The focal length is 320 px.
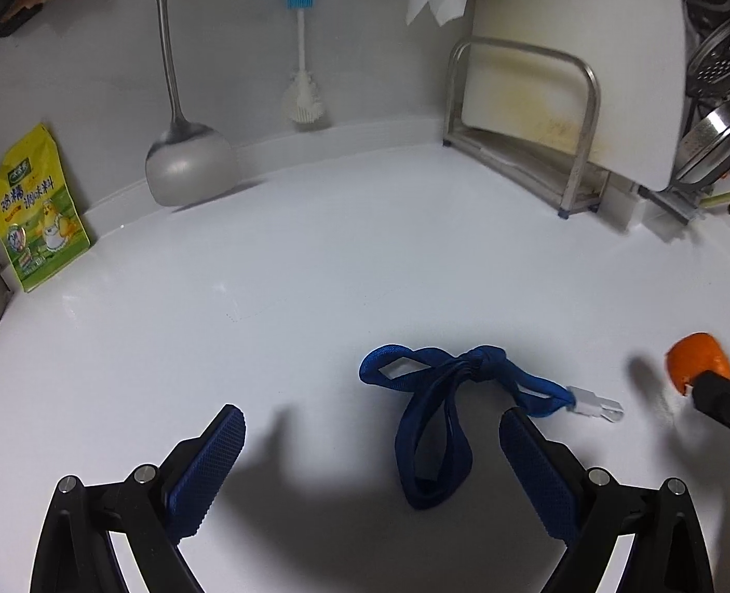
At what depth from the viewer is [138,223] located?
291 millimetres

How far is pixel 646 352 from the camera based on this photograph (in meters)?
0.16

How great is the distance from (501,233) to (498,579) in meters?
0.24

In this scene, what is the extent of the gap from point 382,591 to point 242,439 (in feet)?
0.27

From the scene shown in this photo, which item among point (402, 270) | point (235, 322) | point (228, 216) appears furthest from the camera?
point (228, 216)

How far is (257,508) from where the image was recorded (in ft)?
0.35

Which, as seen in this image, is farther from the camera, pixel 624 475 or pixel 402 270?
pixel 402 270

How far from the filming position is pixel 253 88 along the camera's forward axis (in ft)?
0.92

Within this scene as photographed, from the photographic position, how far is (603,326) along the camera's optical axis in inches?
6.85

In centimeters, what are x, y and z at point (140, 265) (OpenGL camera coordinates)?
(-20.1, 3.1, -23.3)

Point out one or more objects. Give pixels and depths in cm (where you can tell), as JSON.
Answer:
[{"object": "yellow-green seasoning pouch", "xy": [36, 216]}, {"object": "bottle brush", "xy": [300, 97], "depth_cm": 30.1}, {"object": "ladle", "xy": [186, 164], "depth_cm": 24.4}, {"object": "knotted blue lanyard", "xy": [441, 403], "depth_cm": 13.4}, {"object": "steel rack", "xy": [529, 128], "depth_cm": 27.6}]

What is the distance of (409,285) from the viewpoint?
8.01 inches

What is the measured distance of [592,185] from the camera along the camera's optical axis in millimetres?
280

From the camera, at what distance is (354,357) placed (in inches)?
6.48

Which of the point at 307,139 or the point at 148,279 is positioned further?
the point at 307,139

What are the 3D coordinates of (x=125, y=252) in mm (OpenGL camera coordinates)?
(-241, 49, -253)

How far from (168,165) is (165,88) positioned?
10.1 cm

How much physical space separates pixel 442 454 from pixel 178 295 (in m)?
0.20
